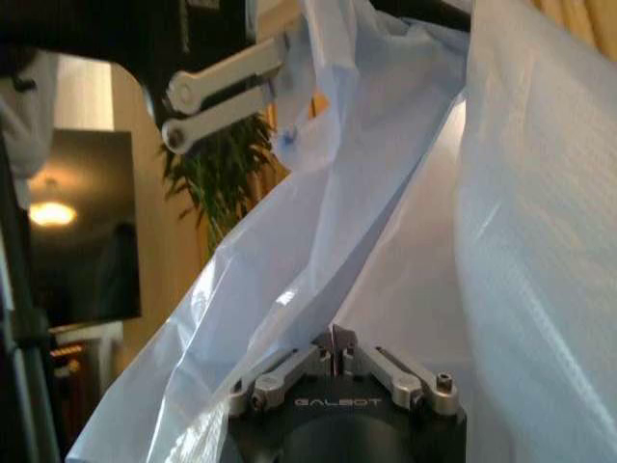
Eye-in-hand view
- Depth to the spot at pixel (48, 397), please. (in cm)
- Approximately 36.4 cm.
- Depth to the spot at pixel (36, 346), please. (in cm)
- Approximately 37.3 cm.
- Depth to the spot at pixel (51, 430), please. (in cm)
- Approximately 35.4 cm.
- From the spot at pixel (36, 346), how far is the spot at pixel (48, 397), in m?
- I'd say 0.049 m.
